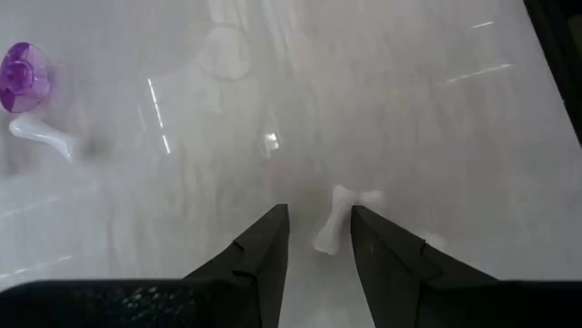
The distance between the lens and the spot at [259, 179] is 4.3 inches.
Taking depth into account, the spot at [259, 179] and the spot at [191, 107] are 1.4 inches apart.
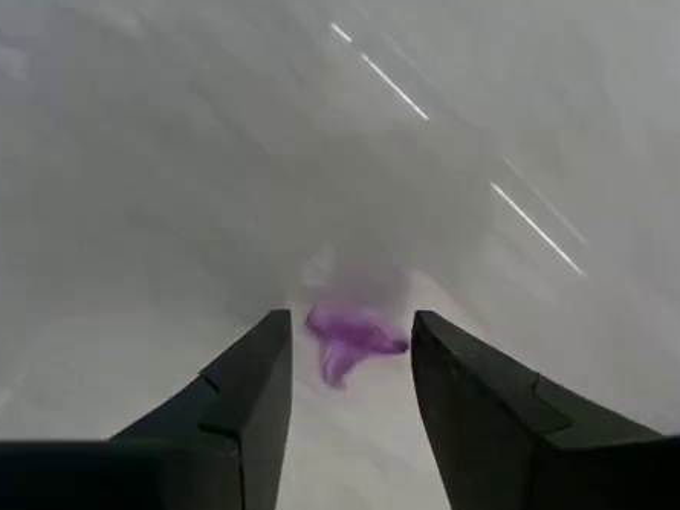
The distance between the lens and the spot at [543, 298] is 4.8 inches.
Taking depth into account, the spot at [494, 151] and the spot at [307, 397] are 2.8 inches apart.
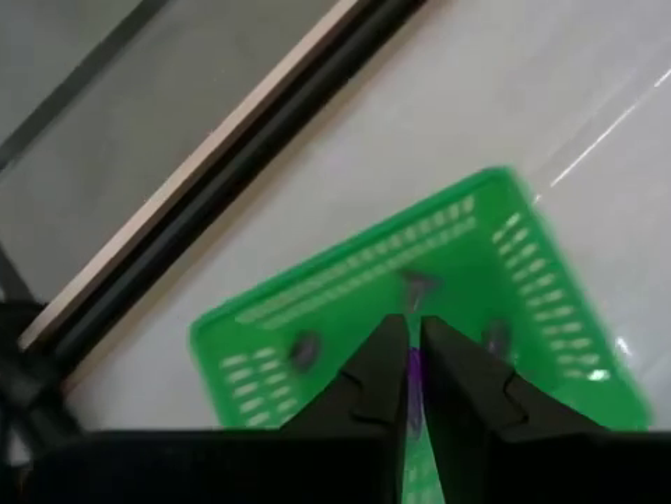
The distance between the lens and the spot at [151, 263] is 10.2 inches.
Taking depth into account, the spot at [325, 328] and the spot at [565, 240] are 5.1 inches apart.
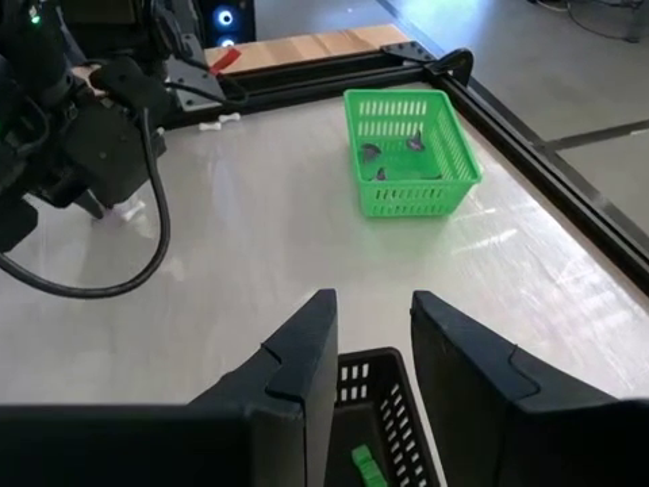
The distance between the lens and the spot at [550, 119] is 80.5 inches.
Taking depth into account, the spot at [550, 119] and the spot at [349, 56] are 71.4 inches apart.
